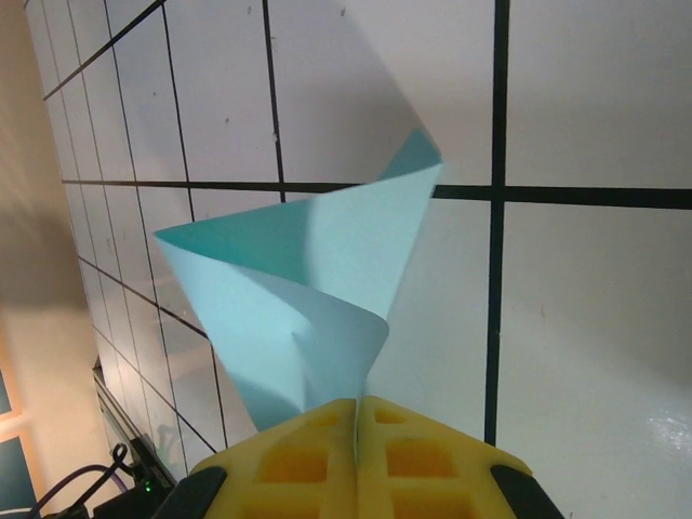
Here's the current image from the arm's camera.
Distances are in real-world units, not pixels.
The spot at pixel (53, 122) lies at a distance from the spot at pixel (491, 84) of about 57.6cm.
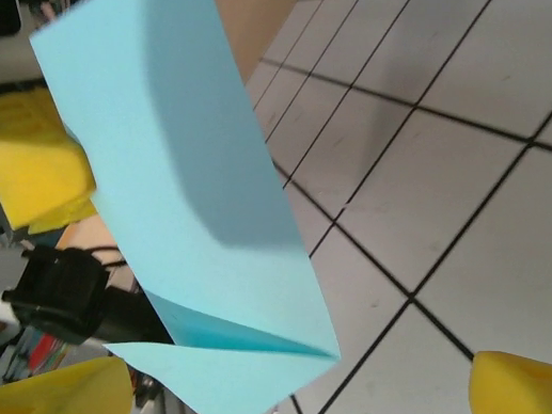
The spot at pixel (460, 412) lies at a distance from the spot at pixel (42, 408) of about 17.0cm.
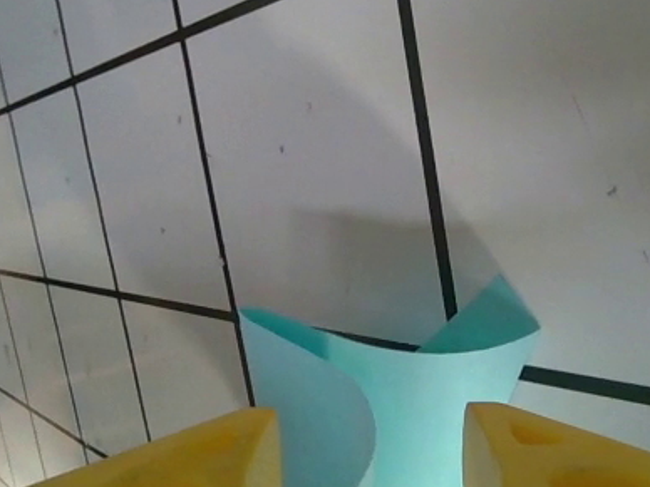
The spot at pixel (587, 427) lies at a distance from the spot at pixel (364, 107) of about 9.0cm.
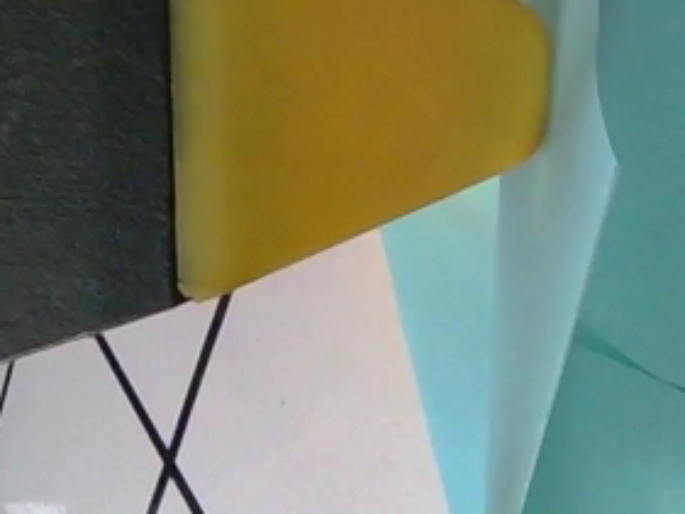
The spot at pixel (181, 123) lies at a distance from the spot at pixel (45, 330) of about 2.1cm.
